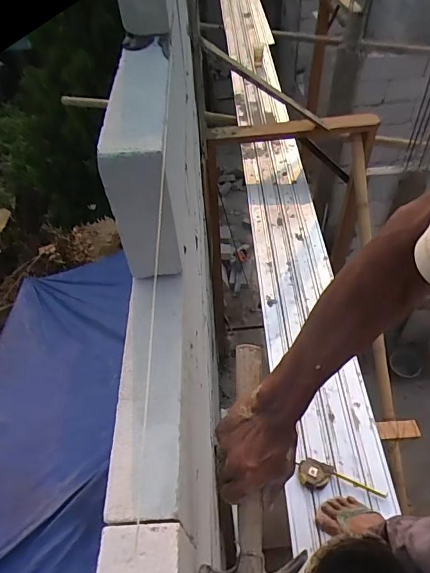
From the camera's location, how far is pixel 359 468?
126.0 cm

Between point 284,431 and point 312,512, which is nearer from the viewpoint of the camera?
point 284,431

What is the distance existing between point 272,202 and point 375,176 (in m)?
0.75

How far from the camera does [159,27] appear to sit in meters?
0.71

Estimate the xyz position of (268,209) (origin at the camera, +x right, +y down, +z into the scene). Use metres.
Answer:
(0.281, -0.404, 2.193)

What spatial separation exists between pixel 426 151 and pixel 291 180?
0.74m

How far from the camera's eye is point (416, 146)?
2.33 m

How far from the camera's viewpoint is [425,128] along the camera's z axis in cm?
223.0

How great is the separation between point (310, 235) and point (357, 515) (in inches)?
51.43

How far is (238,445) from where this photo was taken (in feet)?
1.60

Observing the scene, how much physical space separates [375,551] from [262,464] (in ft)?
2.32

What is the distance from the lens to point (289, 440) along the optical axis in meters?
0.49

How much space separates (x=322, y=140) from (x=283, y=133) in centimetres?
33.5

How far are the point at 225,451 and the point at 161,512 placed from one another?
0.356ft

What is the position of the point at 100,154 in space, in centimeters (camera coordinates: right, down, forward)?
(-12.9, -14.8, 47.0)

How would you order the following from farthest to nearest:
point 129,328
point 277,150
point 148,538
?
point 277,150 > point 129,328 > point 148,538

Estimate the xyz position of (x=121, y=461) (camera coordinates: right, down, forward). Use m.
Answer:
(-0.099, 0.187, 0.446)

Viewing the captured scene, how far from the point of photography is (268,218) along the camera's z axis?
2147 mm

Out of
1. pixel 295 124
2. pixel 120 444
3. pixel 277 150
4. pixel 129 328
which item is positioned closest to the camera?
pixel 120 444

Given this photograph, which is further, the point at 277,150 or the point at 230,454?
the point at 277,150

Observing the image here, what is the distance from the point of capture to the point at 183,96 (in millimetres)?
1064

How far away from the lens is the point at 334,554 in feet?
3.22
